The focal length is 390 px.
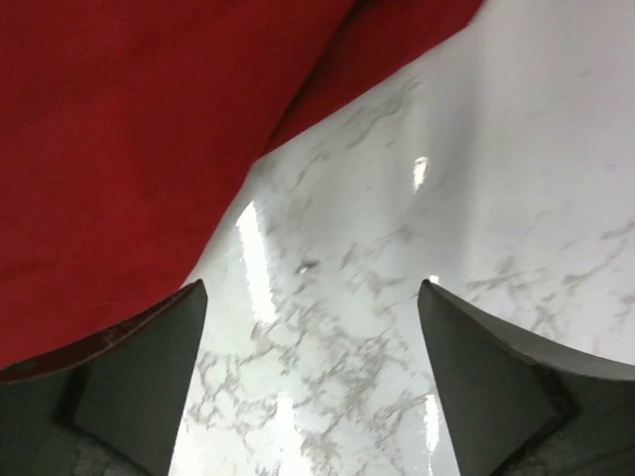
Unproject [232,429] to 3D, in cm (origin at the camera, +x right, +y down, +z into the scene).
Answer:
(-5.0, 11.5, 23.1)

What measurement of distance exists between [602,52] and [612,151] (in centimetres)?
3.9

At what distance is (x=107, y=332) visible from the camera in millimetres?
96

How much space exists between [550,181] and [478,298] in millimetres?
61

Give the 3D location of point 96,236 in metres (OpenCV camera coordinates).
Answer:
(-0.111, -0.001, 0.195)

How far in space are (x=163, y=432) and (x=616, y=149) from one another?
0.19m

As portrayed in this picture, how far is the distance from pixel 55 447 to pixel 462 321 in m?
0.09

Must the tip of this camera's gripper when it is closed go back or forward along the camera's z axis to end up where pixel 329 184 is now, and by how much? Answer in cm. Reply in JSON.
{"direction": "forward", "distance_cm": 2.9}

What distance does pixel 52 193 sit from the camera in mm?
192

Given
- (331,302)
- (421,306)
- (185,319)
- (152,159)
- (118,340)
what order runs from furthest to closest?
(331,302)
(152,159)
(421,306)
(185,319)
(118,340)

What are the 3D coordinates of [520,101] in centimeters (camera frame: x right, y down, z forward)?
(8.3, -5.6, 15.6)

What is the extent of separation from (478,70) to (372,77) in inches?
1.70

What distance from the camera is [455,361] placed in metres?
0.11

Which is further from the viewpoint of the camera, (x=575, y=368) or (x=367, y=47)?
(x=367, y=47)

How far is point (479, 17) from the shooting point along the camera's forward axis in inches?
5.86

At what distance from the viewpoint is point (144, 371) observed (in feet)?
0.32

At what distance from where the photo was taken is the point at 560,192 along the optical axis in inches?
6.44

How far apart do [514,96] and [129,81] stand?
0.16m

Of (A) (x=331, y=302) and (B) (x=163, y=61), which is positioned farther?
(A) (x=331, y=302)

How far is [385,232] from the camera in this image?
180 millimetres

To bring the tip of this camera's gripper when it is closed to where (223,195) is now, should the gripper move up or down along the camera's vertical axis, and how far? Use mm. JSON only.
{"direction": "up", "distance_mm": 40}

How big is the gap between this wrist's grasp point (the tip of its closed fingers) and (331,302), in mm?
49

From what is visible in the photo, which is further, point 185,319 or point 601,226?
point 601,226

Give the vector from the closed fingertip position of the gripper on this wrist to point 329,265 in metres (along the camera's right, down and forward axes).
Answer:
(0.009, -0.008, 0.040)

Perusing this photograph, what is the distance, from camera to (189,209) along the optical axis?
0.18 metres

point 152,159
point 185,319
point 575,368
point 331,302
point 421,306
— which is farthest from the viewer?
point 331,302

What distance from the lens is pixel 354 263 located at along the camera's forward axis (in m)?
0.19
